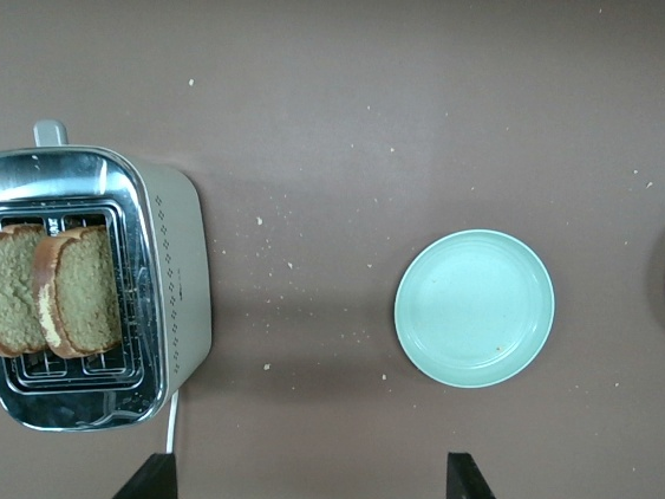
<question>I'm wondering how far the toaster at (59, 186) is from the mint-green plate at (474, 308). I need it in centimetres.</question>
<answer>46.1 centimetres</answer>
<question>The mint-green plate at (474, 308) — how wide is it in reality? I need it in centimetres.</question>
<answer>19.9 centimetres</answer>
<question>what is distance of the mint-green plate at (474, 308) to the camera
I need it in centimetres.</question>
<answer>57.8 centimetres</answer>
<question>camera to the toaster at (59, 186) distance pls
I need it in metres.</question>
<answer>0.369 metres</answer>
